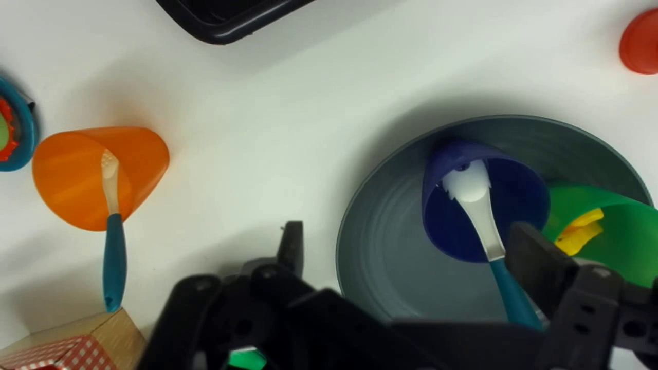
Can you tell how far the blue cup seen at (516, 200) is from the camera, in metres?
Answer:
0.267
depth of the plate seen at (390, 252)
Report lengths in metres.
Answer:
0.351
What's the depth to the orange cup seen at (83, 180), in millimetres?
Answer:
316
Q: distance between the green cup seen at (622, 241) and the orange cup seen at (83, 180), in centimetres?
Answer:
42.2
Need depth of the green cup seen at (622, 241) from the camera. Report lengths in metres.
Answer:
0.272
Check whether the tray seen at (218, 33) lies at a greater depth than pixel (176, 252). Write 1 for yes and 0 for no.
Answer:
0
